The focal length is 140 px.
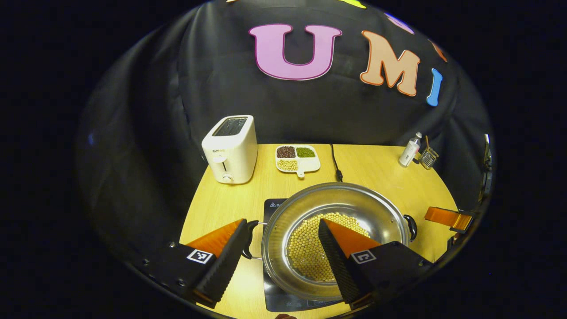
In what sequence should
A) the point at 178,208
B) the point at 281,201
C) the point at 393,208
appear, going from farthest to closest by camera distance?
the point at 178,208
the point at 281,201
the point at 393,208

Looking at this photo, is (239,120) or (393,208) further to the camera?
(239,120)

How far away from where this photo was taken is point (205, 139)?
1.144 ft

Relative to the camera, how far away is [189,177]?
527 mm

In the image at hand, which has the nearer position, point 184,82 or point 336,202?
point 336,202

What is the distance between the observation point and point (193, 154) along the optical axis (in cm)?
56.0

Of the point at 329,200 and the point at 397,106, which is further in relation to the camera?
the point at 397,106

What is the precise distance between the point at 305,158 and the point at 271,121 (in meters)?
0.206

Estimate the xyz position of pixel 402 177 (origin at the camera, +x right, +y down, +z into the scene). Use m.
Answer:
(0.507, 0.074, 0.446)

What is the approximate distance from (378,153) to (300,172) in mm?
436

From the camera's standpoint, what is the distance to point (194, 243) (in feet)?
0.248

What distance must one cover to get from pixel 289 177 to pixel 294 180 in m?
0.020

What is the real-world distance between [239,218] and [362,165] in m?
0.494

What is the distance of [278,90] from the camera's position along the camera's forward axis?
0.431 m

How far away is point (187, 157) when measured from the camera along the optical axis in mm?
508

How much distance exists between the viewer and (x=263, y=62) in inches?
13.76

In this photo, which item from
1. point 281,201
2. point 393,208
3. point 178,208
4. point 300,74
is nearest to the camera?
point 393,208

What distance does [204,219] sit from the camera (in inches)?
12.33

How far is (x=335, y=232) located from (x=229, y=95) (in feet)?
1.758

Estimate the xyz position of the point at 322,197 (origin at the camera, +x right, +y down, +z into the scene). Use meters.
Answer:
(0.079, 0.082, 0.276)

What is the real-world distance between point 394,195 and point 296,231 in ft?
1.309

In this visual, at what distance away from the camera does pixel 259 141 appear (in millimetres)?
592

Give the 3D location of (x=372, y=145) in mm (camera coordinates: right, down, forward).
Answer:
(465, -99, 635)
